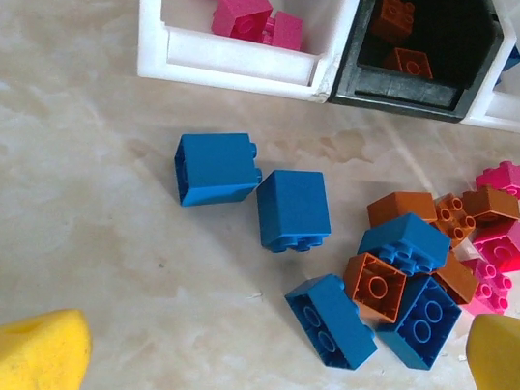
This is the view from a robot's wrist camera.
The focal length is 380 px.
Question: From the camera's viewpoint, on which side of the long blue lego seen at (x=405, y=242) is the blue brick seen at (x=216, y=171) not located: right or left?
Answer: right

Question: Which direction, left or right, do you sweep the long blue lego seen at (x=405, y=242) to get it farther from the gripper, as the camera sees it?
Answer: right

